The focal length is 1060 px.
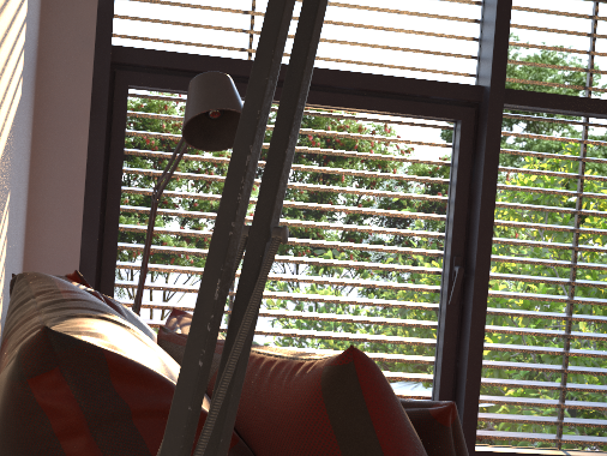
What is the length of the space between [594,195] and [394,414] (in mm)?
3259

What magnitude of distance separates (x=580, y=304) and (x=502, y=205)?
1.67ft

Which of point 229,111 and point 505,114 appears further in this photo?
point 505,114

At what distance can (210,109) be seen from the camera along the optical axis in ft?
9.30

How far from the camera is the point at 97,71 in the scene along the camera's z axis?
12.4ft

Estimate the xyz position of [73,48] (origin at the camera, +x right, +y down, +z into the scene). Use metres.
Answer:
(-0.80, -0.62, 3.72)

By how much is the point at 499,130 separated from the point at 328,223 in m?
0.73

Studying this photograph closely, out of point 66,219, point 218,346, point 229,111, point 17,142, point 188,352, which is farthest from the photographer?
point 66,219

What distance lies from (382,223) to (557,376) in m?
0.94

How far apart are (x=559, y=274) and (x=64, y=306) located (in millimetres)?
3123

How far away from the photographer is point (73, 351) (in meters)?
1.04

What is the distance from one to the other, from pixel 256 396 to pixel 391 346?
279 cm

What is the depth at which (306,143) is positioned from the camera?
407 centimetres

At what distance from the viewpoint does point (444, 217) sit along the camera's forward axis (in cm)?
417

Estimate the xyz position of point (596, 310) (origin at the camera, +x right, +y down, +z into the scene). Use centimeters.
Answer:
(117, 33, 429)

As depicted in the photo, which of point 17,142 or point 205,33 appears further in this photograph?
point 205,33

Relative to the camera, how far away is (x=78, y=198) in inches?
146

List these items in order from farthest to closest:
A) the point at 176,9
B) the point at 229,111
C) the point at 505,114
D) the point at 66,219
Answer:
the point at 505,114 → the point at 176,9 → the point at 66,219 → the point at 229,111

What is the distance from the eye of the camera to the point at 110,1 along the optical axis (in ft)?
12.5

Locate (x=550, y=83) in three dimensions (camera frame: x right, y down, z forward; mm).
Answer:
(962, -560, 4288)

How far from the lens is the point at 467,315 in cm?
409

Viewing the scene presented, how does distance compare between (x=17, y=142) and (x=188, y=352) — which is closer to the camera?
(x=188, y=352)

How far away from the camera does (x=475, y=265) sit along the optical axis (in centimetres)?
406
